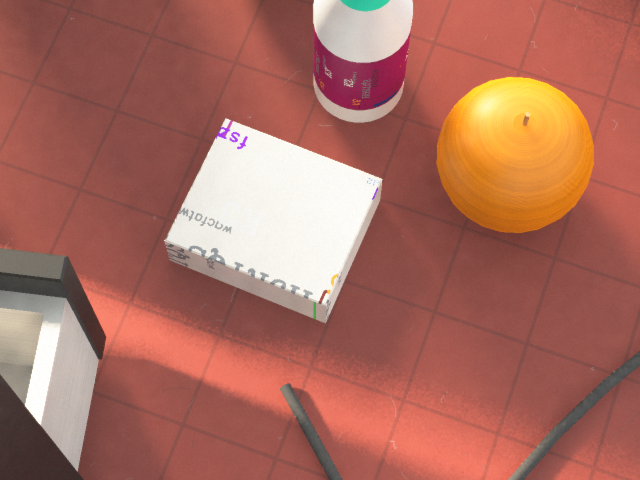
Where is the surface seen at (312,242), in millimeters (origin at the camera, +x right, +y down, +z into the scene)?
(-4, 1, 690)

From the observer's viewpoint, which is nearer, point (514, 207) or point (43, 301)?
point (43, 301)

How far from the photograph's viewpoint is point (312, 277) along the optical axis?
2.243 feet

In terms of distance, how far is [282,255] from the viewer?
0.688 metres

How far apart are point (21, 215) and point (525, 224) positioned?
0.263 m

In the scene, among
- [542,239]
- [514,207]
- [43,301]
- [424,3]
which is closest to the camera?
[43,301]

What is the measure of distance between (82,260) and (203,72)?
0.412ft

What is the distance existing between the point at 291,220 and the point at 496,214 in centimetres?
10.3

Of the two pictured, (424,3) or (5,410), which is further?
(424,3)

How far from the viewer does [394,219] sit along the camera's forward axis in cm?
72.7

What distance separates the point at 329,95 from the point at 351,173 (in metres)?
0.051

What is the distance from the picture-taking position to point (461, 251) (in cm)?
72.0

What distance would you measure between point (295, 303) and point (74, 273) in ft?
0.444

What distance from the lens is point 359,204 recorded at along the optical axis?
2.289 feet

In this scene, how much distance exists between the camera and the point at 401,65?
2.327 ft

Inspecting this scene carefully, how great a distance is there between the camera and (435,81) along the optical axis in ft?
2.481

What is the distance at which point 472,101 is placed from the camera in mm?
682

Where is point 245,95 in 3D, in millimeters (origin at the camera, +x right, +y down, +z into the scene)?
(-41, -79, 753)

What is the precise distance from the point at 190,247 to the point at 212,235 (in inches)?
0.50

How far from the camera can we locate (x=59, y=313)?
59.6 centimetres

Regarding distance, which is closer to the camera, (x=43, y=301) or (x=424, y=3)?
(x=43, y=301)

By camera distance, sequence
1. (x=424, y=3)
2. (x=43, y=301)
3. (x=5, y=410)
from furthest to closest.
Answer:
1. (x=424, y=3)
2. (x=43, y=301)
3. (x=5, y=410)

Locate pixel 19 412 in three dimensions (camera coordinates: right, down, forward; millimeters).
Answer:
(-105, 60, 479)
